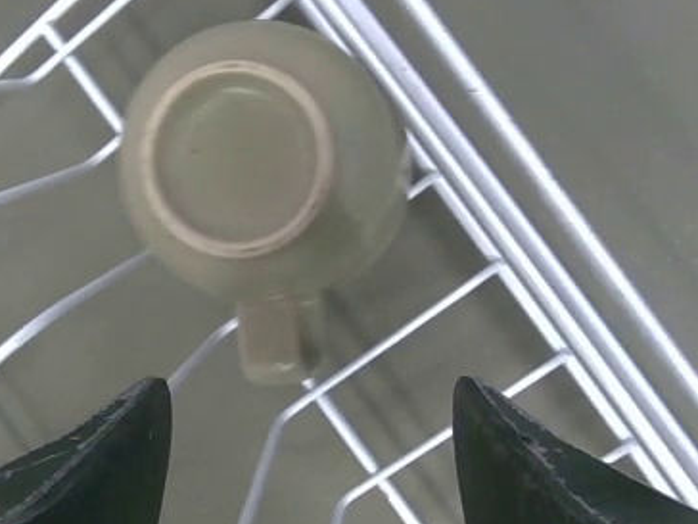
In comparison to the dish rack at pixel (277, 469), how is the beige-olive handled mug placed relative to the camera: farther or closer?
closer
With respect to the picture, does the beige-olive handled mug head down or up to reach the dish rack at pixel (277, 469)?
down
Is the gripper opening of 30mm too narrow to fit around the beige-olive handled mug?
yes
